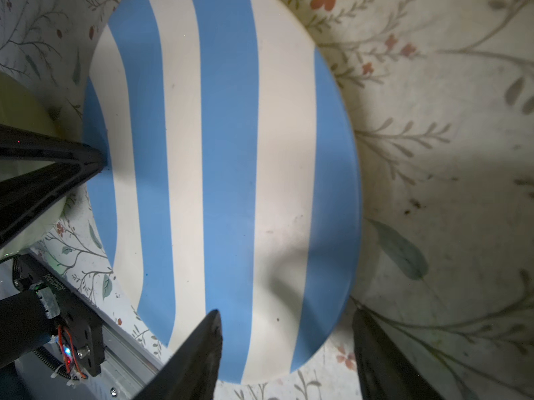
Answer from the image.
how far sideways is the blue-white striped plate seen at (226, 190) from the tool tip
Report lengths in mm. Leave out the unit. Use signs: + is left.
31

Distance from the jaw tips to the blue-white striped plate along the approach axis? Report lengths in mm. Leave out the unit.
42

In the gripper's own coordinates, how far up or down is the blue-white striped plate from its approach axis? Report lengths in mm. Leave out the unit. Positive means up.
38

